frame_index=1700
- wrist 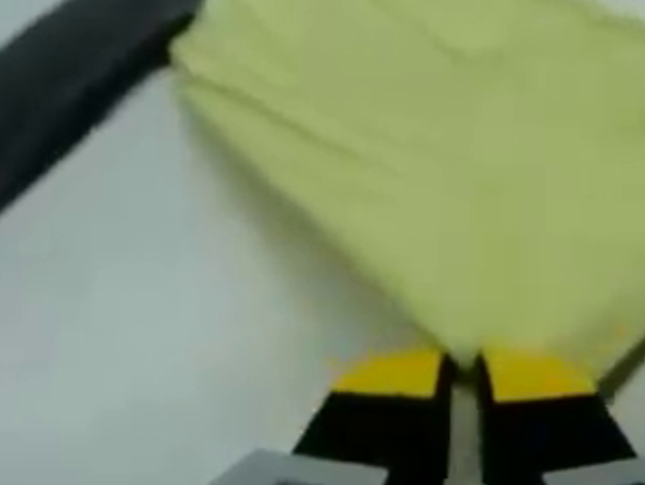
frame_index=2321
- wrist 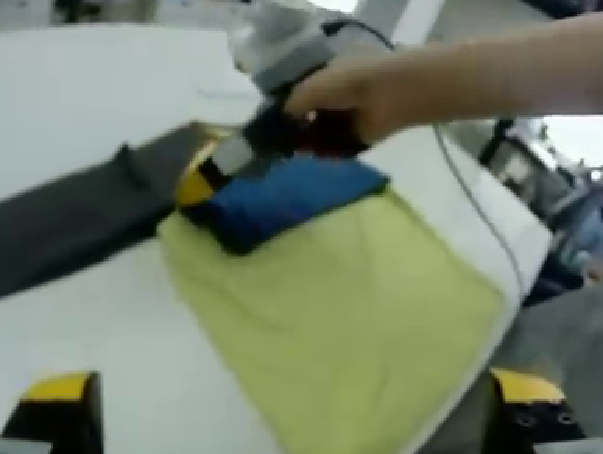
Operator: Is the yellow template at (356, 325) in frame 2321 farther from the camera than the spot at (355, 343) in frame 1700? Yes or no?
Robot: Yes.
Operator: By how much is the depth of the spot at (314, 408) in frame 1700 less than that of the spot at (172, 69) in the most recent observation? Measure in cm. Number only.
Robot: 40.9
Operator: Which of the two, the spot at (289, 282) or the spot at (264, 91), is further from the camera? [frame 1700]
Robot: spot at (264, 91)
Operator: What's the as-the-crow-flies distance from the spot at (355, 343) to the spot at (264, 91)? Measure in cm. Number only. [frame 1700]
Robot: 12.6
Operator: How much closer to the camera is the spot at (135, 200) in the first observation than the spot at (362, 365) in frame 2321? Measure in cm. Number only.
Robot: 4.6
